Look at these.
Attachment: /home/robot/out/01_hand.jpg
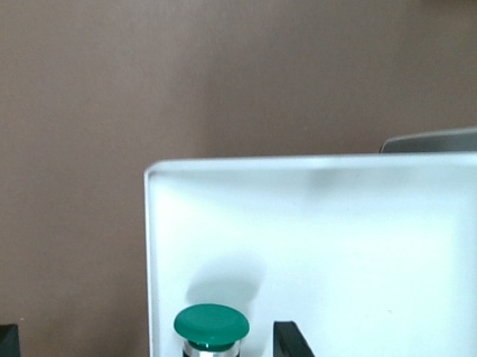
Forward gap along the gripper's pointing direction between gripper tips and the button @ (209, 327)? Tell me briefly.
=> Around 1.6 in to go.
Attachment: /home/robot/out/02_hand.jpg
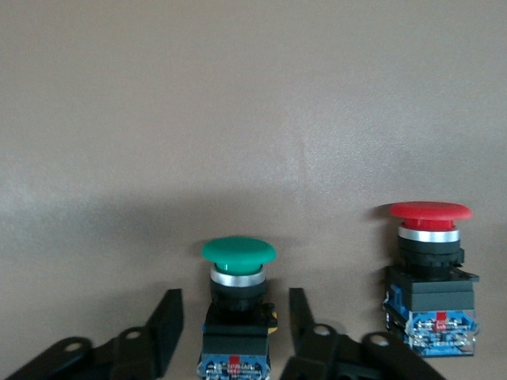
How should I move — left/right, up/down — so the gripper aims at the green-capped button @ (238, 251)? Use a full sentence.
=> Move 0.1 in right and 1.2 in up to align with the green-capped button @ (238, 251).
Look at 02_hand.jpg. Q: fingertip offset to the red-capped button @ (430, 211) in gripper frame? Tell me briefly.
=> 3.9 in right, 2.0 in up and 0.1 in back, gripper frame.
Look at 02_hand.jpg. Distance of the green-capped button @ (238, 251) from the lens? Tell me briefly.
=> Around 6.1 in.
